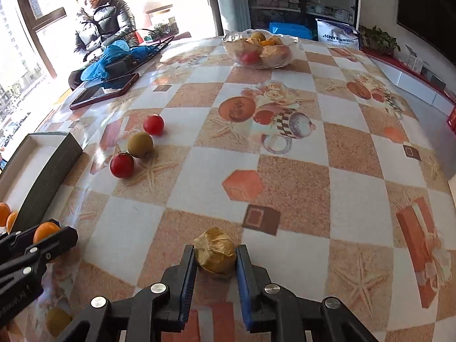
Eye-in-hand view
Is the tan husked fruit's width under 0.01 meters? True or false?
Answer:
false
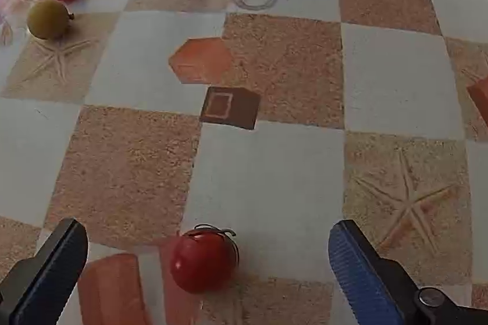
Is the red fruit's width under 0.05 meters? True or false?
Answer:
true
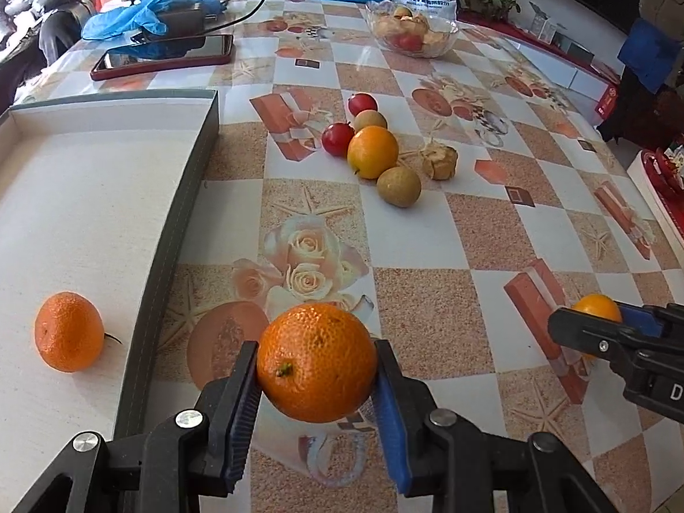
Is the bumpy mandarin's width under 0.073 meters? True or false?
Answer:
true
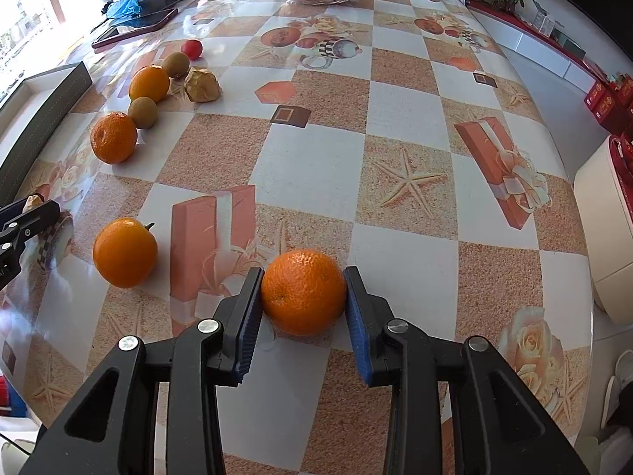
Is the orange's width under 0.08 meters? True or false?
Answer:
true
